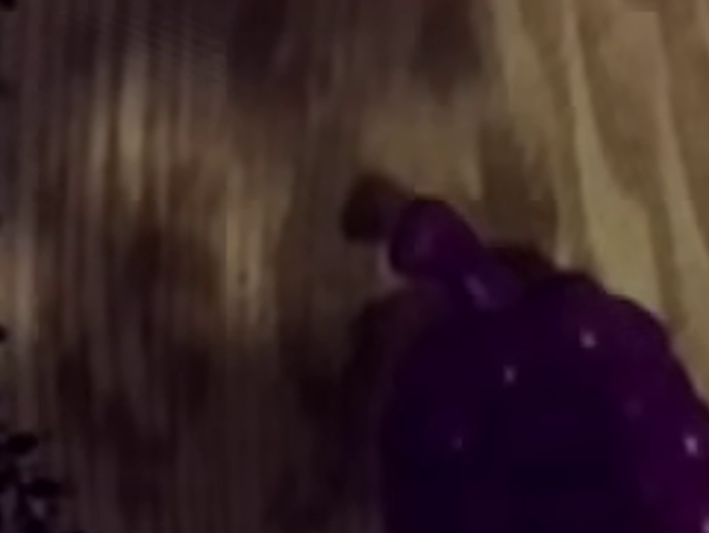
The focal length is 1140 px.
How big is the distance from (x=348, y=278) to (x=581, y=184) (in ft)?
0.19

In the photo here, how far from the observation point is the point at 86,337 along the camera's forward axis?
26.9 cm

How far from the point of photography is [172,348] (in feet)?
0.88

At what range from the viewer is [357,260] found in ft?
0.87

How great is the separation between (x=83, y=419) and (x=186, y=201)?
2.30 inches

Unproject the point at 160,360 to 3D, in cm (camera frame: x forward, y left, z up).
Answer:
(26.9, 4.6, -2.2)

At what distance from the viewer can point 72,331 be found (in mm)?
270

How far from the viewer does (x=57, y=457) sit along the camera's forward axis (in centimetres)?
27.1

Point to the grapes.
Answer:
(557, 502)

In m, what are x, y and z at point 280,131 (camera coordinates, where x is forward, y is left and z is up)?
(0.265, 0.017, 0.032)

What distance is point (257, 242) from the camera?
0.875 feet

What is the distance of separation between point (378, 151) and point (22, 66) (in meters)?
0.09

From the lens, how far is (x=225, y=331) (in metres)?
0.27

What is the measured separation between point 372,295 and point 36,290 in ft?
0.27

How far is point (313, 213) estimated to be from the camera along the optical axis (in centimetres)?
26.6
